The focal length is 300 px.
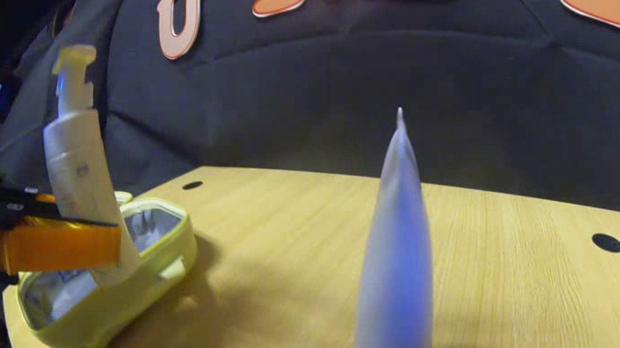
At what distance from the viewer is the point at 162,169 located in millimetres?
873

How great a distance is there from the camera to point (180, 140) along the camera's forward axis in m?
0.815

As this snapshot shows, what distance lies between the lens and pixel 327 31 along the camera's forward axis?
45.0cm

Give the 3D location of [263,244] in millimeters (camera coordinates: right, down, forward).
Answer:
(-67, 108, 389)

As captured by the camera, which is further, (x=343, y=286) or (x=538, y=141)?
(x=538, y=141)

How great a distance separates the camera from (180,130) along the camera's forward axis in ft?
2.606

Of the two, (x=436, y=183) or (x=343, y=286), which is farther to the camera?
(x=436, y=183)

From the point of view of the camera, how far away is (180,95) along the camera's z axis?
0.714 metres

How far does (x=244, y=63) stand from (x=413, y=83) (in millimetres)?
352

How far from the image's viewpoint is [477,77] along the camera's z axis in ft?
1.195

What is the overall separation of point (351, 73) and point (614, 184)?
1.674ft

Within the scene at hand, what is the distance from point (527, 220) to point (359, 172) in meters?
0.333

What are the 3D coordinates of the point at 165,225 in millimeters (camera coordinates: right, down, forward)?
(-222, 74, 393)

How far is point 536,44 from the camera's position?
284mm

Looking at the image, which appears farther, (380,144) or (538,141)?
(380,144)

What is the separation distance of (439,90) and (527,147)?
0.177 metres

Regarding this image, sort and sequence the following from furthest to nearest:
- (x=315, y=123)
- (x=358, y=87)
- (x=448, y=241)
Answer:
(x=315, y=123), (x=358, y=87), (x=448, y=241)

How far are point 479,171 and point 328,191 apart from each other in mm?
275

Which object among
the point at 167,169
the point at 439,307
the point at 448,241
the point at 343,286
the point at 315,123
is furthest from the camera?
the point at 167,169

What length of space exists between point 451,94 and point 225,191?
486mm

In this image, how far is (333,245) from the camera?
359mm

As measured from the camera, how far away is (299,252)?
0.357 meters

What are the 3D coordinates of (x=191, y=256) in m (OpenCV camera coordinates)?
(-0.157, 0.109, 0.338)
